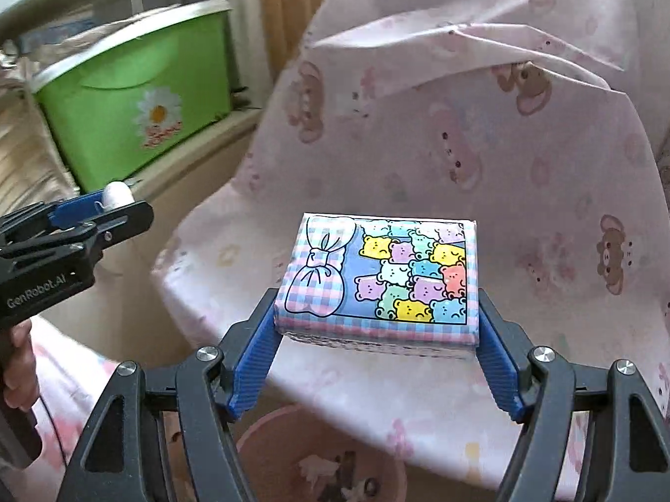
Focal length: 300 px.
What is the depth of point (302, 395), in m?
0.20
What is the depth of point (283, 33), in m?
0.69
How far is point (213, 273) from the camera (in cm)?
30.1
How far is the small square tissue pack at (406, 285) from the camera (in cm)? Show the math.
True size ~ 7.0 cm
Edge pixels: (282, 280), (477, 289)
Apparent size = sqrt((477 - 282)**2 + (289 - 280)**2) = 195 px
Distance from the camera = focal length * true size / apparent size = 300 * 7.0 / 195 = 10.8 cm
